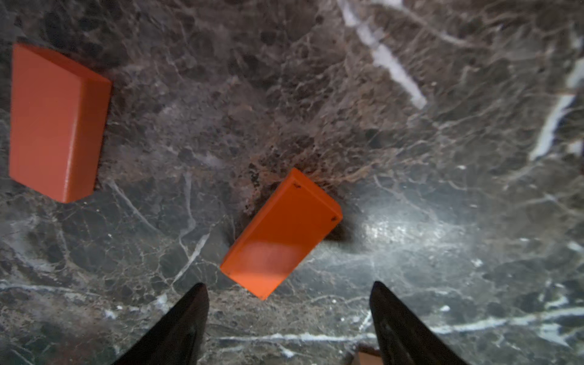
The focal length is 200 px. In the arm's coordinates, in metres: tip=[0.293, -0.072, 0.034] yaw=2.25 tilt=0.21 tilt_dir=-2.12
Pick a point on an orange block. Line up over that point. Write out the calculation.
Orange block: pixel (299, 216)
Where the gripper would land: (288, 279)
Offset right in the picture ≈ 0.005 m
Offset up in the picture ≈ 0.033 m
Picture right, in the arm's axes = (cos(yaw), sin(yaw)) = (cos(2.25), sin(2.25)) = (-0.628, 0.778)
Picture up, in the arm's axes = (-sin(yaw), cos(yaw)) = (-0.778, -0.628)
Move = offset right × picture right + offset up × picture up = 0.005 × (-0.628, 0.778) + 0.033 × (-0.778, -0.628) = (-0.029, -0.017) m
Goal = tip + move = (0.293, -0.072) + (-0.029, -0.017) = (0.264, -0.089) m
Length of the move = √((-0.029)² + (-0.017)²) = 0.034 m
Lined up to begin with (within 0.02 m)? 0.034 ≥ 0.02, so no
